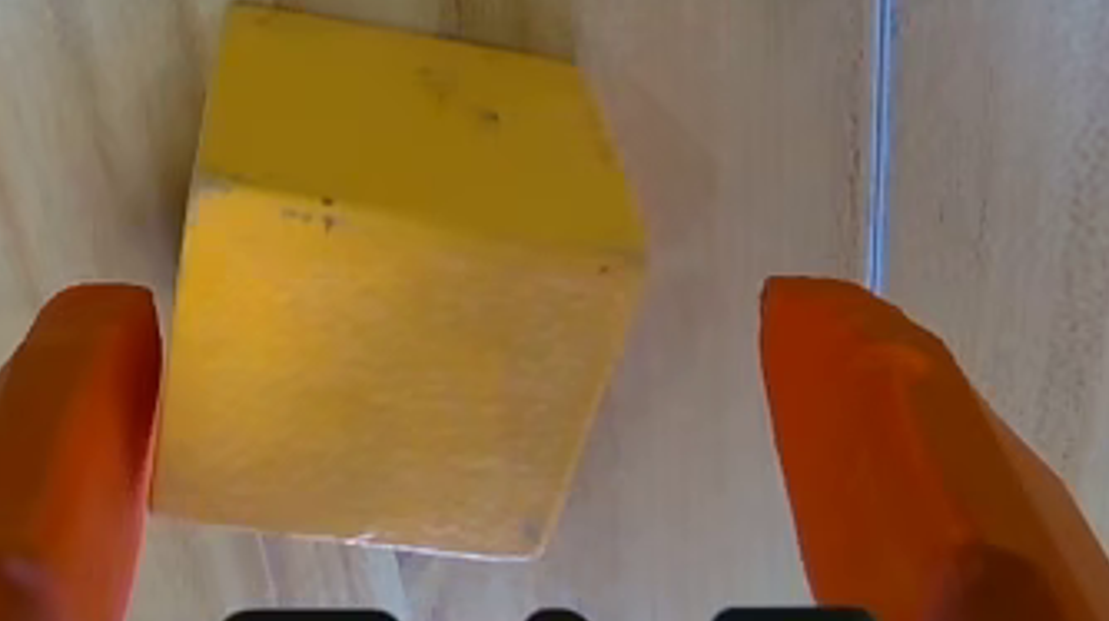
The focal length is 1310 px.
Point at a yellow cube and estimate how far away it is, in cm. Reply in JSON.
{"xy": [416, 244], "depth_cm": 11.0}
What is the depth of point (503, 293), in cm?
11.3
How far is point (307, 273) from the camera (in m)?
0.111
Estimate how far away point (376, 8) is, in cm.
14.1
